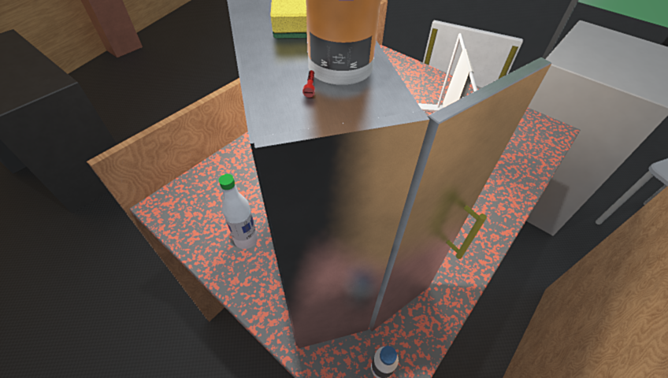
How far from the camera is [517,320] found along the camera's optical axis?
1.645 meters

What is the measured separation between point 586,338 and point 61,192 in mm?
2366

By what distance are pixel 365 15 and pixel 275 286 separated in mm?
659

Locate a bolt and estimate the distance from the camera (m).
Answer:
(309,87), 0.317 m

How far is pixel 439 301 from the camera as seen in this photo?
2.618 feet

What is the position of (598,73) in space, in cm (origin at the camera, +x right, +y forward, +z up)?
(105.8, 140.5, 46.2)

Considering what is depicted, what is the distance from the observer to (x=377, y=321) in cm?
71.6

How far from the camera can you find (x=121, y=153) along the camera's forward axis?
84.3cm

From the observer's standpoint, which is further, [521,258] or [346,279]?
[521,258]

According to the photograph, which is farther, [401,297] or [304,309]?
[401,297]

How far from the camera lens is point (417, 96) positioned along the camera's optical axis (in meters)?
1.285

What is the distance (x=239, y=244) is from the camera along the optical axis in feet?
2.815

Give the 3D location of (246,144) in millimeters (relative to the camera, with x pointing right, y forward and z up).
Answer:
(-275, 1109, 141)

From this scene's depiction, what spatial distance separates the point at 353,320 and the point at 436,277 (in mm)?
263

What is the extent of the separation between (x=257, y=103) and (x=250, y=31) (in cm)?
13.4

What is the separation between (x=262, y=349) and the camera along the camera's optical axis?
1543 millimetres

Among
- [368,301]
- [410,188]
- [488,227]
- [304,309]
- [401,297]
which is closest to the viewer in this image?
[410,188]

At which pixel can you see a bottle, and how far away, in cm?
(384, 362), 62.6 cm

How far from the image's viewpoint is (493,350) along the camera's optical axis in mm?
1556
